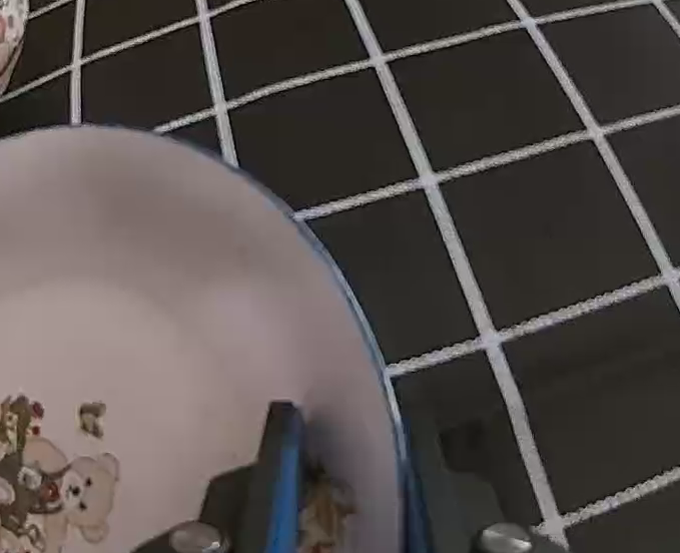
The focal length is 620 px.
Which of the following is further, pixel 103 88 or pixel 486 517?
pixel 103 88

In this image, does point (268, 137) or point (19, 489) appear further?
point (268, 137)

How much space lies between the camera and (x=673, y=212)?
14.7 centimetres

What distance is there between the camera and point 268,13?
0.644ft

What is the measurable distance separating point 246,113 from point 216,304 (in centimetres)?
7.0

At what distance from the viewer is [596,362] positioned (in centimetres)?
13.5

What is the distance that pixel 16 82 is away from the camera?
206mm

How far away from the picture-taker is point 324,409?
0.385 ft

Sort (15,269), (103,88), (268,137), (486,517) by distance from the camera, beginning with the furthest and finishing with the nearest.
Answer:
(103,88)
(268,137)
(15,269)
(486,517)

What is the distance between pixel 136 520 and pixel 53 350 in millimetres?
50

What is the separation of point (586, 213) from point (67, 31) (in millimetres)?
201

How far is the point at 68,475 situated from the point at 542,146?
0.499 ft

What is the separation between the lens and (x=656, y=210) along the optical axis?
14.8 cm

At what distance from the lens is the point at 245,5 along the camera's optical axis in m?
0.200

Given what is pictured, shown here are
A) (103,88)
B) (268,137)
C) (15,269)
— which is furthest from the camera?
(103,88)

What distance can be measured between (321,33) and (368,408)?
0.429 ft

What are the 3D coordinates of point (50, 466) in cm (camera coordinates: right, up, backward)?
(-7.3, -4.8, -13.7)

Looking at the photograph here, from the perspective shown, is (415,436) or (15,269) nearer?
(415,436)

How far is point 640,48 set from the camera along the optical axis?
170 millimetres

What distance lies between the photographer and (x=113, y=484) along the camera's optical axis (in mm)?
133

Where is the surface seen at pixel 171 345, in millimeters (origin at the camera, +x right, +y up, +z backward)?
(-40, -16, -140)

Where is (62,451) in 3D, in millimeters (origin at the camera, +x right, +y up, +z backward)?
(-69, -44, -138)

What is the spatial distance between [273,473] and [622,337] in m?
0.092
